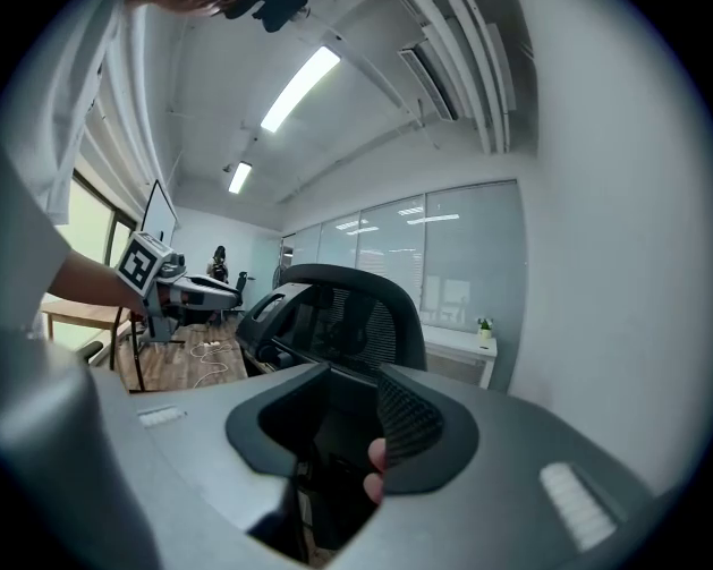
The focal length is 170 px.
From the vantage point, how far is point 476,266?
150.0 cm

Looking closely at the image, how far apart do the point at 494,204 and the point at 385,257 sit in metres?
1.408

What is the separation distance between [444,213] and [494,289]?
38.26 inches

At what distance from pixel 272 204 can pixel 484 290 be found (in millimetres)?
5211

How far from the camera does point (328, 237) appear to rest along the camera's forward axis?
10.239 ft

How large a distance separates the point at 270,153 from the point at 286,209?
89.50 inches

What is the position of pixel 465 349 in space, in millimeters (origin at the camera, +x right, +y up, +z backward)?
(759, -451, -1048)

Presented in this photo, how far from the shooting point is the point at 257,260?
4180 mm

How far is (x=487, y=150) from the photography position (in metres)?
1.289

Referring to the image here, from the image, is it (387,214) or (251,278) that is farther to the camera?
(251,278)

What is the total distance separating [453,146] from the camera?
1.609 metres

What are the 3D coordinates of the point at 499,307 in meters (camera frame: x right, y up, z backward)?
(1.327, -0.213, -1.332)

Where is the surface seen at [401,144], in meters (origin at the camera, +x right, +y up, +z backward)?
(0.690, 2.114, -2.120)

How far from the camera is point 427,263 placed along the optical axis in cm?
185.9

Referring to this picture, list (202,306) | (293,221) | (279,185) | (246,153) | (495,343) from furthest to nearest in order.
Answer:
(293,221), (279,185), (246,153), (495,343), (202,306)

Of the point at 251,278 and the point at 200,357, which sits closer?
the point at 200,357

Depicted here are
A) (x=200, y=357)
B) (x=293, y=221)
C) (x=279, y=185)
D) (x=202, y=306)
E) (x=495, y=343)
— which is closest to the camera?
(x=202, y=306)

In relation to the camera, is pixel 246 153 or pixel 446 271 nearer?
pixel 446 271

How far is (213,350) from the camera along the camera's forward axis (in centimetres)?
181.9

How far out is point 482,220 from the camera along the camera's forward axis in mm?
1463

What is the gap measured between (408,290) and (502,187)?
153.6 centimetres

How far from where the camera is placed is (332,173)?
3223 millimetres

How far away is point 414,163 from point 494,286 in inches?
72.37
